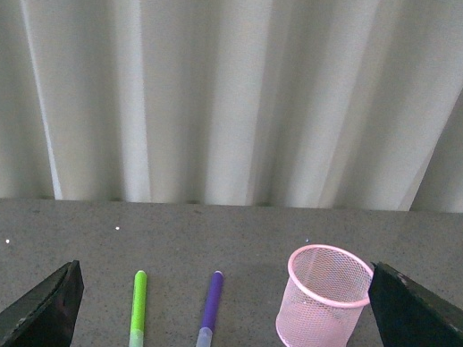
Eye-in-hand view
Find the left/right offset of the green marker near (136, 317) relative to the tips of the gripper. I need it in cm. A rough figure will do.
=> Left: 7 cm.
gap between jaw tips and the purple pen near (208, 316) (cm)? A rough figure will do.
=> 35 cm.
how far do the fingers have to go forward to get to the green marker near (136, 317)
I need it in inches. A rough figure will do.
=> 9 in.
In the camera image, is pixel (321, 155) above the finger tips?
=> Yes.
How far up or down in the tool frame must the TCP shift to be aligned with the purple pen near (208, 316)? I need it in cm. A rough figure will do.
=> Down: 26 cm.
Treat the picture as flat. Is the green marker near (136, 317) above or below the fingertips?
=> Below.
